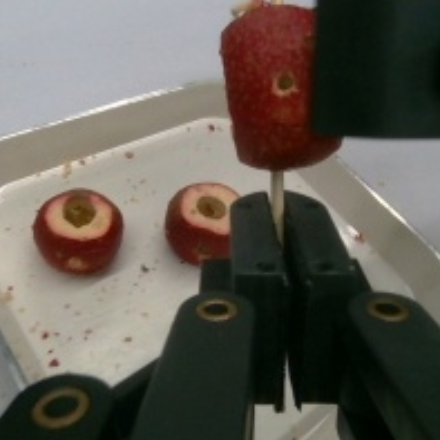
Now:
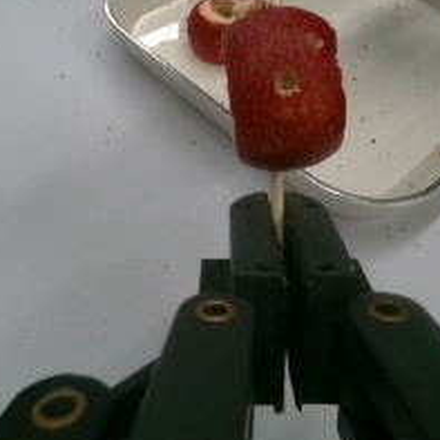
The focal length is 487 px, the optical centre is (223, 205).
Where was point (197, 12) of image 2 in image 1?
[43, 215]
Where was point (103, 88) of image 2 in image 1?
out of view
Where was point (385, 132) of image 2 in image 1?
hidden
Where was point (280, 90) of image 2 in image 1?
moved
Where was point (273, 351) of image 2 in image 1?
on the gripper
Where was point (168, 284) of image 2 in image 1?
out of view
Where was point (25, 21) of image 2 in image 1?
out of view
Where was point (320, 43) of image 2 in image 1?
moved
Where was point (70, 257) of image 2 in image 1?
out of view
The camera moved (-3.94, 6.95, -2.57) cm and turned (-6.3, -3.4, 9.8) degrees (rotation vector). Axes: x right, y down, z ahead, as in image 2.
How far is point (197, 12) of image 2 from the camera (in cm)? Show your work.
Same point in image 1: (43, 215)
Lens distortion: small
With the camera's turn undone = (43, 215) rotated by (6.3, 3.4, -9.8) degrees = (75, 189)
Disparity in y = 189 - 12 = 177 px
Pixels from centre = 189 - 205 = -16 px
Depth = (focal length · move down - pixels from centre · move ahead) / disparity = (487 · 6.95 - (-16) · (-2.57)) / 177 = (3384.65 - 41.12) / 177 = 3343.53 / 177 = 18.9 cm
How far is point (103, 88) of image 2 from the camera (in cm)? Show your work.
Same point in image 1: out of view, so can't triangulate
Depth ≈ 18.8 cm
